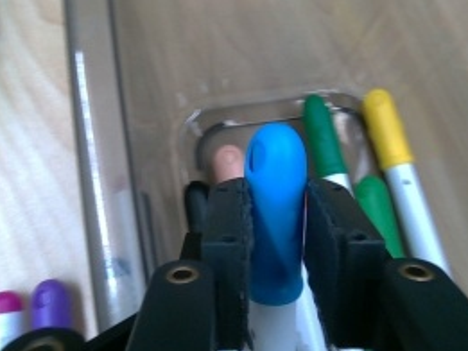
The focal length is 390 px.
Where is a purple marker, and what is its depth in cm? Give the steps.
Position in the image: (52, 312)
Edge pixels: (31, 305), (68, 302)
Span in the image = sqrt((68 - 31)**2 + (305 - 302)**2) = 37 px
Actual span ~ 1.6 cm
Depth = focal length * actual span / span in the image = 390 * 1.6 / 37 = 16.9 cm
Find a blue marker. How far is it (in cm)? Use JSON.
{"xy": [277, 160], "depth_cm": 9.9}
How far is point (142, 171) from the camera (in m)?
0.208
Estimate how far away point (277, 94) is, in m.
0.231
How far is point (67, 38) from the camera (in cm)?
22.2
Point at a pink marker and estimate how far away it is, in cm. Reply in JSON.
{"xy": [4, 314], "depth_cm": 16.9}
